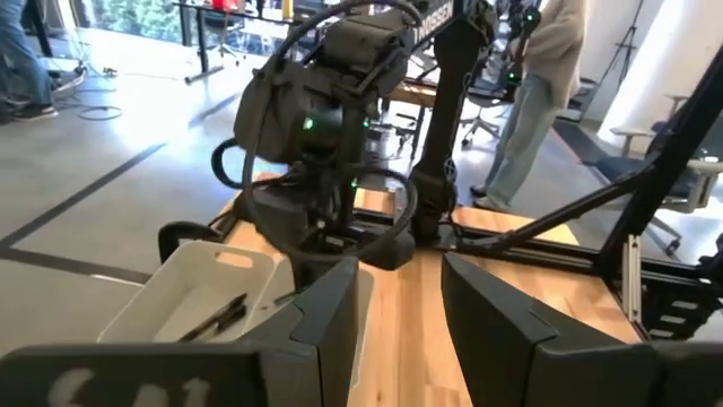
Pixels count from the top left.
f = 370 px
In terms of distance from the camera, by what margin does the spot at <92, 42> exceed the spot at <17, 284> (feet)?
Approx. 9.1 ft
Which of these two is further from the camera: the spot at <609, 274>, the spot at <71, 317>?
The spot at <71, 317>
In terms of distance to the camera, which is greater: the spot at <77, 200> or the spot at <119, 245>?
The spot at <77, 200>
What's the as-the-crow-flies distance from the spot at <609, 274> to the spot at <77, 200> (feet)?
Approx. 8.4 ft
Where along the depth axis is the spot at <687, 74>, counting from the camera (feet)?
Approx. 10.6 ft
